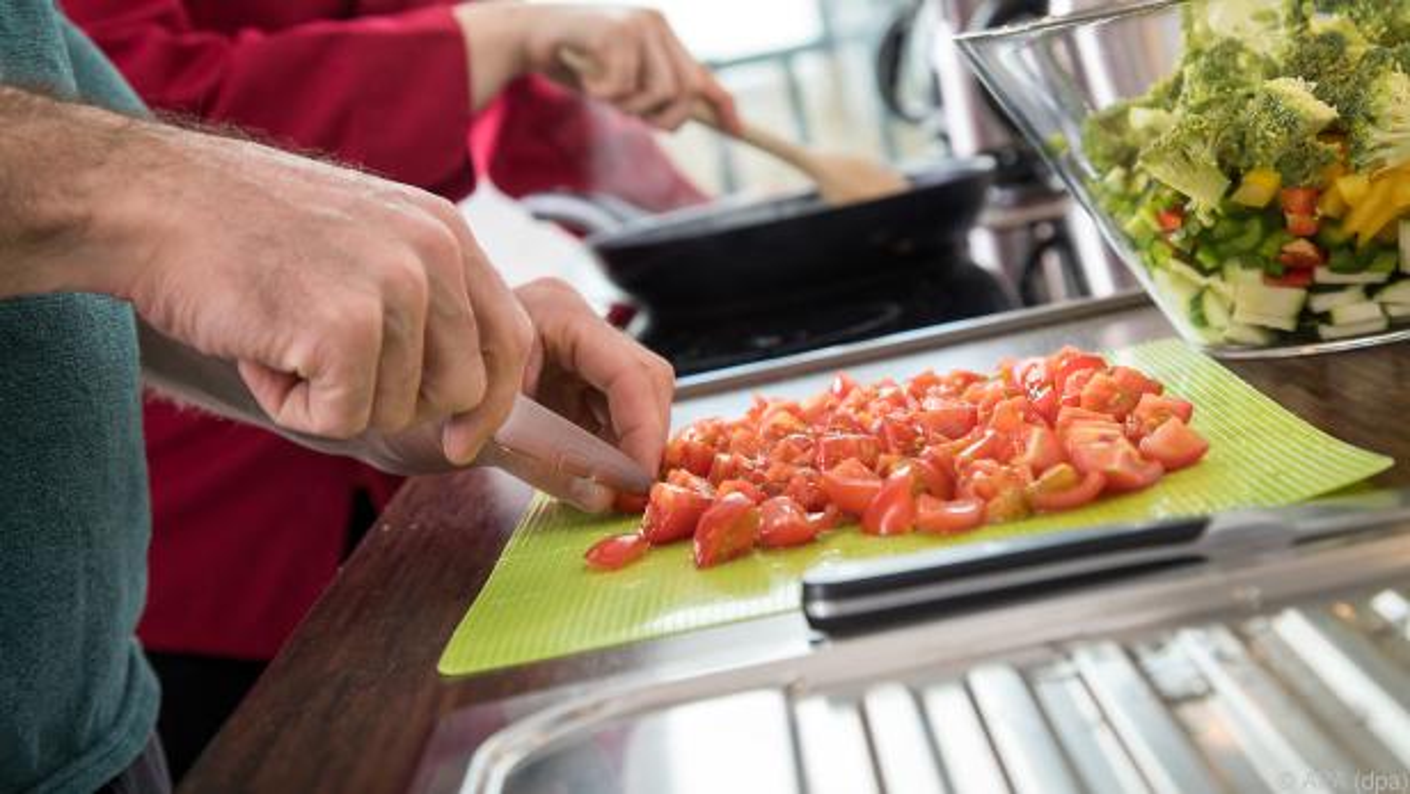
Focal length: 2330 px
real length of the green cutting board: 40cm
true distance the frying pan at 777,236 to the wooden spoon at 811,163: 18cm
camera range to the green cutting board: 98cm
